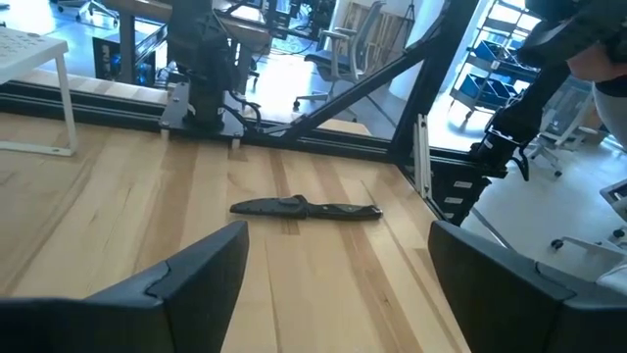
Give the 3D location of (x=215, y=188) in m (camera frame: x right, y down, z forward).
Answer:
(-0.130, 0.012, 0.412)

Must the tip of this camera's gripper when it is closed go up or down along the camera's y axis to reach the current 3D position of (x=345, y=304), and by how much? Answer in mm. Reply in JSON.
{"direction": "down", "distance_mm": 103}

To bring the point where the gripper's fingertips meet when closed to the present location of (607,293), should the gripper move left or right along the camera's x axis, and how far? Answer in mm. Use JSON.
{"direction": "right", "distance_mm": 46}

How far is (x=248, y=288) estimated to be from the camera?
0.975 ft

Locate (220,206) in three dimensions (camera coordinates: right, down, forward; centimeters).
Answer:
(-11.5, 3.3, 38.6)

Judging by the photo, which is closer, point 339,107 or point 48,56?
point 48,56

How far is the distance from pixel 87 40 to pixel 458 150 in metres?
3.365

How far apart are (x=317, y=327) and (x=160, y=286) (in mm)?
249

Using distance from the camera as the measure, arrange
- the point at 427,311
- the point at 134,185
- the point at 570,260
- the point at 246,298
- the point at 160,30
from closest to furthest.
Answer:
the point at 246,298 < the point at 427,311 < the point at 134,185 < the point at 570,260 < the point at 160,30

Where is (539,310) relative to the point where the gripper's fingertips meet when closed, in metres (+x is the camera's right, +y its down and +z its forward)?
(0.034, 0.007, -0.047)

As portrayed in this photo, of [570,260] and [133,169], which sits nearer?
[133,169]

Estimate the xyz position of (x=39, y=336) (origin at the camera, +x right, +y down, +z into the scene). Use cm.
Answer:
(-3.0, 1.7, 3.5)

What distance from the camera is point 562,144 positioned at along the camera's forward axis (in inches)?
141.07

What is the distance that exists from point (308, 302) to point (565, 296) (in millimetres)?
265

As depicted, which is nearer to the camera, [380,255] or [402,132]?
[380,255]

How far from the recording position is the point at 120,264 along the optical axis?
0.933 ft

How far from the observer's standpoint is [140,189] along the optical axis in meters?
0.375

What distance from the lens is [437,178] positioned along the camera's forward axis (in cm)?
65.2

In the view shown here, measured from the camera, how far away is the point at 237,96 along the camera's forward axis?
52.3cm

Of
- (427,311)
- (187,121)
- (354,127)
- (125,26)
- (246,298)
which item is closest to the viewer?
(246,298)

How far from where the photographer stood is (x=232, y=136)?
0.505 m

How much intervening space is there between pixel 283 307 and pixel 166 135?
1.095 ft

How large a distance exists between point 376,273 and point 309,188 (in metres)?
0.165

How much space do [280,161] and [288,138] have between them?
2.19 inches

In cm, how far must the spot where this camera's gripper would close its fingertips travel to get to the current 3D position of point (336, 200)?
35.3

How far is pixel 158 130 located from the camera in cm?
49.4

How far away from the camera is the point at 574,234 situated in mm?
2320
